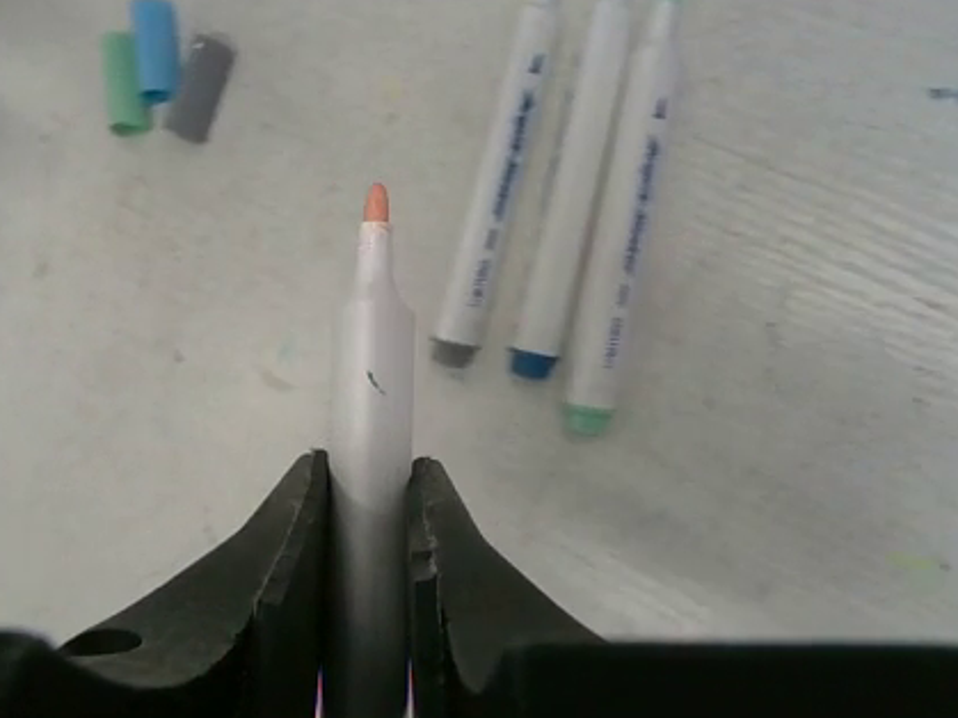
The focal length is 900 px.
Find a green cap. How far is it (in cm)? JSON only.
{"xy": [126, 110], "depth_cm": 27.9}
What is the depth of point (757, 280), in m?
0.210
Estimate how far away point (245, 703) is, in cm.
6.8
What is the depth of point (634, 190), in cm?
21.3
